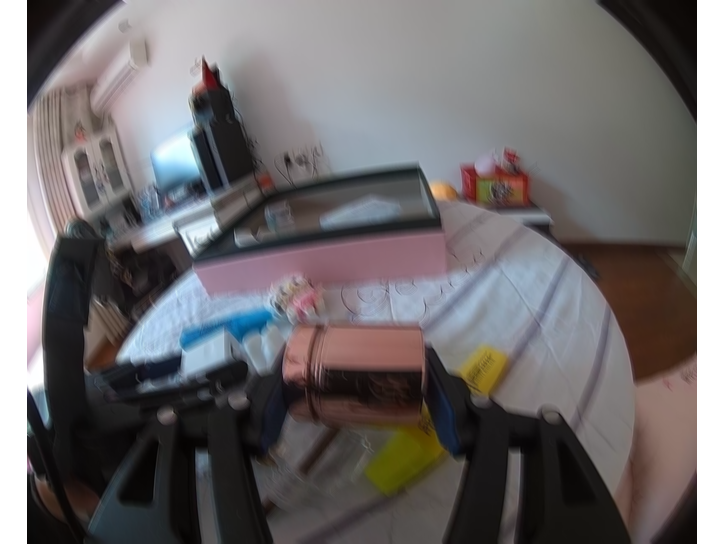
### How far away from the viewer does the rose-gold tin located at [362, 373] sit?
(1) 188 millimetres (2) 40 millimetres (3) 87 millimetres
(3) 87 millimetres

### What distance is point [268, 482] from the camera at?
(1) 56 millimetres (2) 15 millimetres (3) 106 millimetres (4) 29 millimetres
(3) 106 millimetres

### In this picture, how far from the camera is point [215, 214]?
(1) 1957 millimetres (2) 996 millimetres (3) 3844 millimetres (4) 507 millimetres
(2) 996 millimetres

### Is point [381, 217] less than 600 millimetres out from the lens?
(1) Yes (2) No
(1) Yes

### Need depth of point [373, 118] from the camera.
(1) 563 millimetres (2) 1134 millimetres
(2) 1134 millimetres

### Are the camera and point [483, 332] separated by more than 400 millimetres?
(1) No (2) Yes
(1) No

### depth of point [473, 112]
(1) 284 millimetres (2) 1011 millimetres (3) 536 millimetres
(2) 1011 millimetres

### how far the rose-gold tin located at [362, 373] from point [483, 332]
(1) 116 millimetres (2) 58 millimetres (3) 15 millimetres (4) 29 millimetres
(1) 116 millimetres

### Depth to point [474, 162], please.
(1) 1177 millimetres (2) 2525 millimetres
(1) 1177 millimetres

